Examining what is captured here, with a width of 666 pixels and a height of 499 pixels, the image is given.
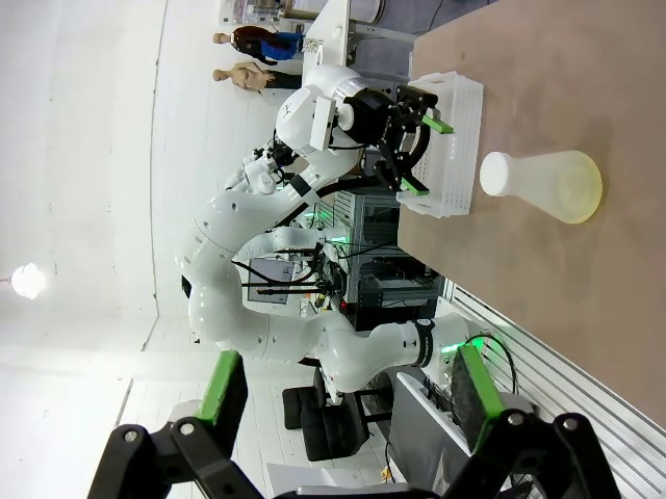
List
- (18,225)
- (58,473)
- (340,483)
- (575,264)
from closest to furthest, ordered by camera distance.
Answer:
(575,264) → (340,483) → (58,473) → (18,225)

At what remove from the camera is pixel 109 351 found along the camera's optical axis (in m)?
3.671

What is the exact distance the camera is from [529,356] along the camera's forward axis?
71.5 cm

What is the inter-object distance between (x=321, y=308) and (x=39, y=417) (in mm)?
2744

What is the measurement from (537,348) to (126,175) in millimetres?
4835

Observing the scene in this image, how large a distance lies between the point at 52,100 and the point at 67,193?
1285 mm

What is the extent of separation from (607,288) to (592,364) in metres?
0.108

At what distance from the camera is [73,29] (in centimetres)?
345.8

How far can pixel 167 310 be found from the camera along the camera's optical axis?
4.805 metres

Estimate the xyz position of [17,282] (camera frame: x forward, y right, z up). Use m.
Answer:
(2.309, -2.615, -0.236)

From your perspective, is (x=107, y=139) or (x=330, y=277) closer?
(x=330, y=277)

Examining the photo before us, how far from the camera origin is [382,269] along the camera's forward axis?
2473 mm

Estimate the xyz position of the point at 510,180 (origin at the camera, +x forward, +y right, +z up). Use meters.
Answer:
(0.390, 0.198, 0.083)

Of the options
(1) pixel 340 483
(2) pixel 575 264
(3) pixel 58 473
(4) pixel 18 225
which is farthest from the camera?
(4) pixel 18 225

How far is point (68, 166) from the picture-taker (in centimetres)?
390.5

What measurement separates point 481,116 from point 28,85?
5.506 m

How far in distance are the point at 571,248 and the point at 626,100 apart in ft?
0.751

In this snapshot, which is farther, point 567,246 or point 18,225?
point 18,225

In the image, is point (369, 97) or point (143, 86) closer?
point (369, 97)

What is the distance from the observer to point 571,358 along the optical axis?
1.511 ft

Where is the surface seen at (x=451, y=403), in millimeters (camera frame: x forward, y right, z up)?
(952, 320, -415)

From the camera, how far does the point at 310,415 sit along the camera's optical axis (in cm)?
271.8

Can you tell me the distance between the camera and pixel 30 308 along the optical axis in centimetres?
400.0
